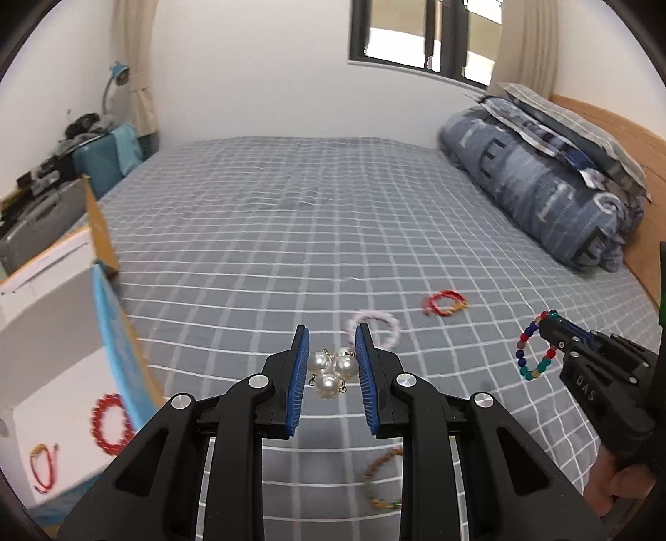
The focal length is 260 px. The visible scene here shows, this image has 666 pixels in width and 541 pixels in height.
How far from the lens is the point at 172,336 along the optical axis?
0.281 m

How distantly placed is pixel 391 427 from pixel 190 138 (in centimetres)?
137.8

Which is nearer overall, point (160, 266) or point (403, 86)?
point (160, 266)

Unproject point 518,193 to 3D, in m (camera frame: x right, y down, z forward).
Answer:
(0.566, -0.242, 0.601)

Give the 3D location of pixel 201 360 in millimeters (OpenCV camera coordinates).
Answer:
(-154, 103, 262)

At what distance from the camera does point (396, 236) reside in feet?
1.761

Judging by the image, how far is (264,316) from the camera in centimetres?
32.9

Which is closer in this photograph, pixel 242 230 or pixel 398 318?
pixel 398 318

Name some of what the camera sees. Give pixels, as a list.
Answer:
- open box [50, 333]

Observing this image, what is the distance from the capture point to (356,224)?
56.5cm

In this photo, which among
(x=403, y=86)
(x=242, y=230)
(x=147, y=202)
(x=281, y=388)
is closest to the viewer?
(x=281, y=388)

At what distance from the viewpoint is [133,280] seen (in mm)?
357

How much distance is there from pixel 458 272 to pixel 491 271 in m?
0.083

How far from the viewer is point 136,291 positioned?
1.108 feet

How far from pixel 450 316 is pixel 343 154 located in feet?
2.658

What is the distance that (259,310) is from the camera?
1.102 ft

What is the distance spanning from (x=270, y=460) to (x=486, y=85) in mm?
1620

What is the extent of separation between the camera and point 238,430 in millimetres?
53
